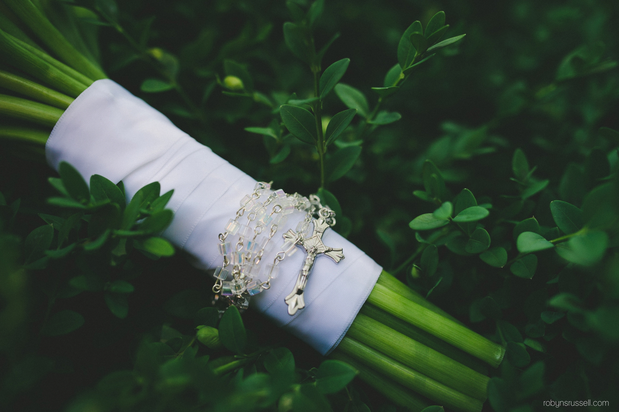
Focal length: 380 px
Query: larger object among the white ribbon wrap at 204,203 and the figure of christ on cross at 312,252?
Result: the white ribbon wrap
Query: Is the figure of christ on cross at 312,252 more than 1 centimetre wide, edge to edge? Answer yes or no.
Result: yes
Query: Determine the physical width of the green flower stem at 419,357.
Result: approximately 1.1 centimetres
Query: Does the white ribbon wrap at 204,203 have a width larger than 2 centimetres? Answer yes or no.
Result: yes
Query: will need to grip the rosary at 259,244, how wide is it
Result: approximately 5.8 centimetres
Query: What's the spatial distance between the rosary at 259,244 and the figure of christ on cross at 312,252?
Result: approximately 2.3 centimetres
